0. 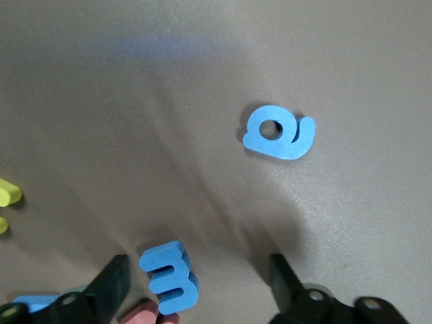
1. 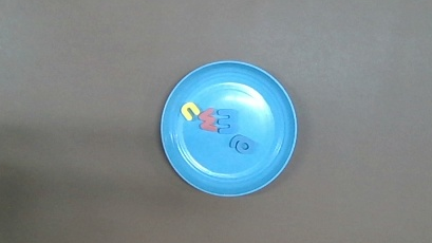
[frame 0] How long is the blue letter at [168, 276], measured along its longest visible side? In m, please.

0.038

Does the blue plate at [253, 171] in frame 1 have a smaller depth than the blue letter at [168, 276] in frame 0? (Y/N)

N.

